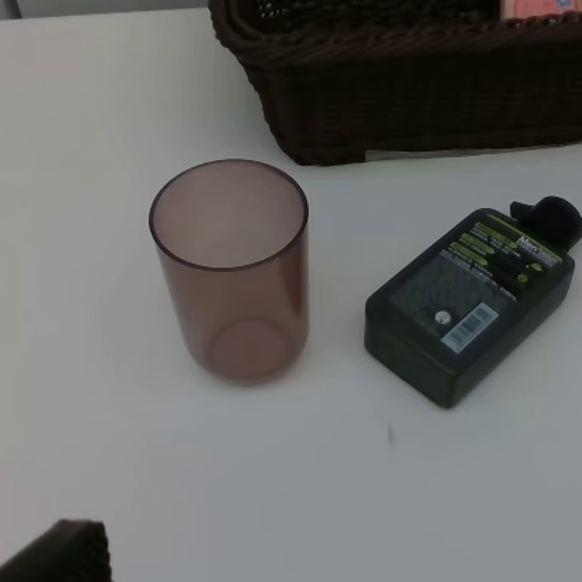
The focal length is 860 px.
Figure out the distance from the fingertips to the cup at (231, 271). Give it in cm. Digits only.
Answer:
24.8
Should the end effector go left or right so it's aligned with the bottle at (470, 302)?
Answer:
right
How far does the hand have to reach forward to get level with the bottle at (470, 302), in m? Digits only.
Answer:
0.301
